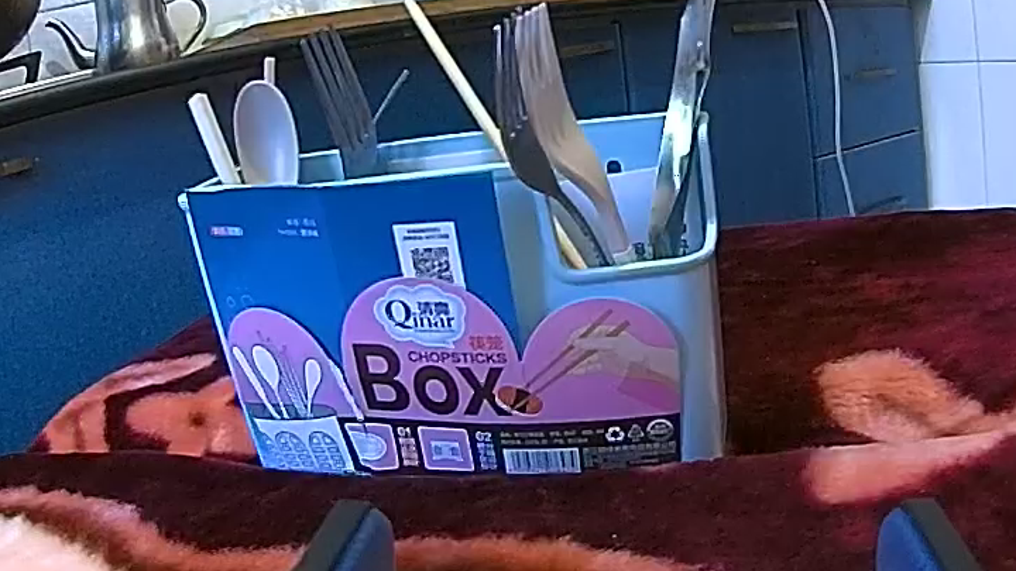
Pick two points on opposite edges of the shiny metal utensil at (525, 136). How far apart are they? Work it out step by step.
Physical size ≈ 6.6 cm
Opposite edges: (495, 66), (580, 262)
Size in the image = √((580 - 495)² + (262 - 66)²) = 214 px
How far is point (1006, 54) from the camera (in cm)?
141.6
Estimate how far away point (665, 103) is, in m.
1.069
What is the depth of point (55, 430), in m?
0.395
